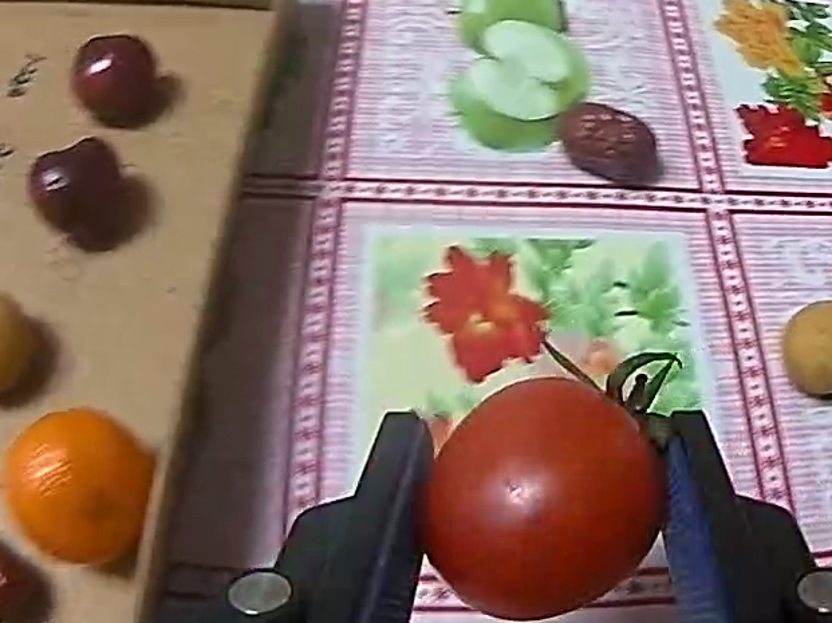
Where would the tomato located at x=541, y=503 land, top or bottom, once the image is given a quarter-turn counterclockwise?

Top

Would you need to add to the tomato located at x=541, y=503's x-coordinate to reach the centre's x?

No

